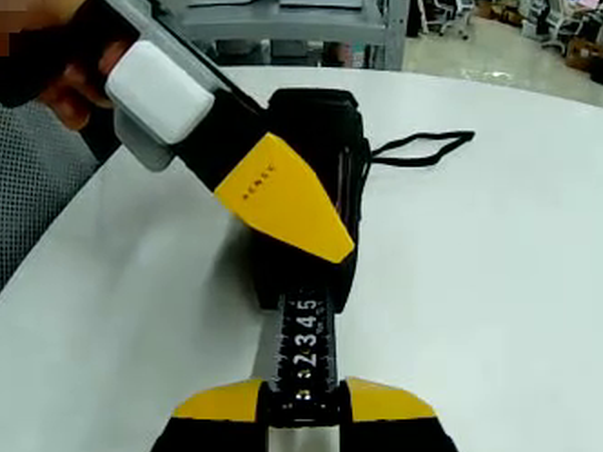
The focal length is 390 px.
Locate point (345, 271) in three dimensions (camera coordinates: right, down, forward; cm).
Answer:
(1.8, 1.9, 15.6)

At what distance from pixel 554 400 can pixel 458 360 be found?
0.175 ft

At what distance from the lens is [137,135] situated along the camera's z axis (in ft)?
0.445

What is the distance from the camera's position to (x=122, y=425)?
5.18 inches

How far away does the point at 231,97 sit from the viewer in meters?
0.124

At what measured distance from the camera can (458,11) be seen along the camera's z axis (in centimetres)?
326.5

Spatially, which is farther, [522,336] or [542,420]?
[522,336]

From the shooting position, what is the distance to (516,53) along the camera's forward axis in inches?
135.53

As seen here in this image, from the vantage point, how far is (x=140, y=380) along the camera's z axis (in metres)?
0.149

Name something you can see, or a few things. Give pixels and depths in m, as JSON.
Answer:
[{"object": "short blade", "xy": [302, 340], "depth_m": 0.131}]

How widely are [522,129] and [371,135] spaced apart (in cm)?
17.0

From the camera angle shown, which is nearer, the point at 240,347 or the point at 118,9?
the point at 118,9

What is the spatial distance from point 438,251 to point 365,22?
0.820 m

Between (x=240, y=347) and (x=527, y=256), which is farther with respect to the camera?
(x=527, y=256)

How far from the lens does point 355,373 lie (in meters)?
0.156

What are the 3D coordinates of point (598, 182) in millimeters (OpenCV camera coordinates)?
(266, -34, 268)

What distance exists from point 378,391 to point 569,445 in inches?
4.42

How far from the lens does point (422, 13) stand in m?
3.314
